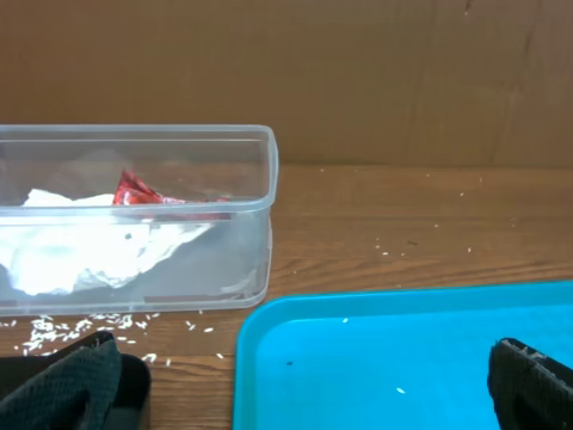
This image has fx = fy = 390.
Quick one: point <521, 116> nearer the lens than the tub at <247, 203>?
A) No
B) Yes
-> A) No
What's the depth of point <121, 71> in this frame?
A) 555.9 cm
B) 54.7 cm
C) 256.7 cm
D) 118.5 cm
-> B) 54.7 cm
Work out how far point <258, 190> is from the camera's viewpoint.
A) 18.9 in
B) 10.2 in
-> A) 18.9 in
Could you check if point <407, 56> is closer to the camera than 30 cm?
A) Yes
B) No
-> B) No
